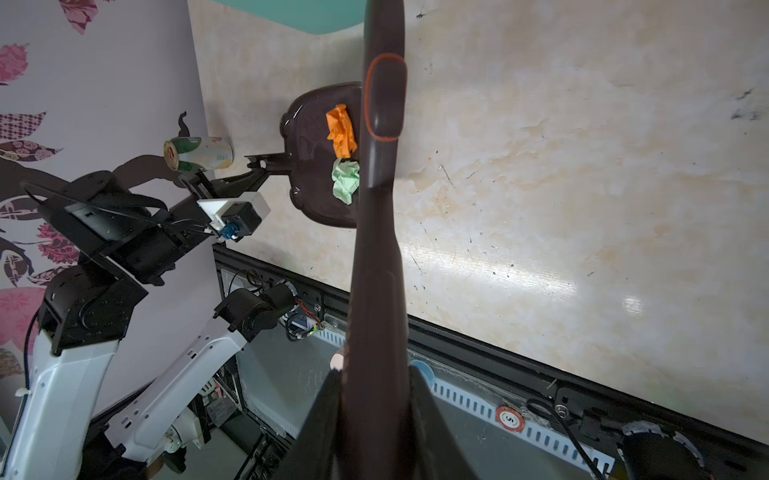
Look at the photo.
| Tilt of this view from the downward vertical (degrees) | 34° |
